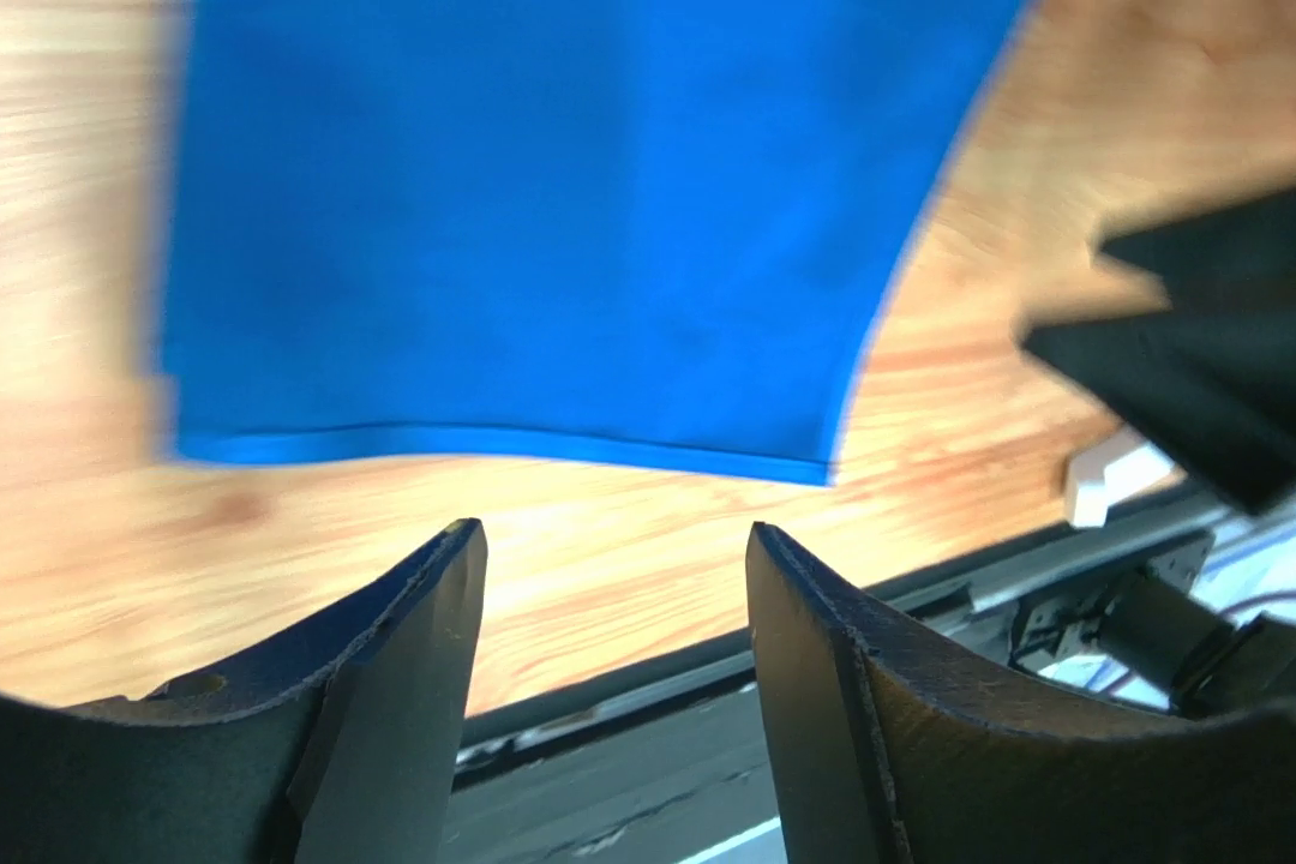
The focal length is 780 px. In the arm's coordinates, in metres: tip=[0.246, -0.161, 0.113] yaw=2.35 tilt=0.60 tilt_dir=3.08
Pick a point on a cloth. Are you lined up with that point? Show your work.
Cloth: pixel (546, 211)
Going straight down, the gripper lands at: (455, 350)
Offset right in the picture ~ 0.030 m
Offset up in the picture ~ 0.039 m
Picture right, in the arm's axes = (cos(yaw), sin(yaw)) = (cos(2.35), sin(2.35)) = (-0.703, 0.711)
Picture up, in the arm's axes = (-sin(yaw), cos(yaw)) = (-0.711, -0.703)
Move = offset right * picture right + offset up * picture up = 0.030 * (-0.703, 0.711) + 0.039 * (-0.711, -0.703) = (-0.049, -0.006) m
Target = tip + move = (0.246, -0.161) + (-0.049, -0.006) = (0.197, -0.167) m
Length of the move = sqrt((-0.049)**2 + (-0.006)**2) = 0.049 m
Lined up (within 0.02 m)? 0.049 >= 0.02, so no
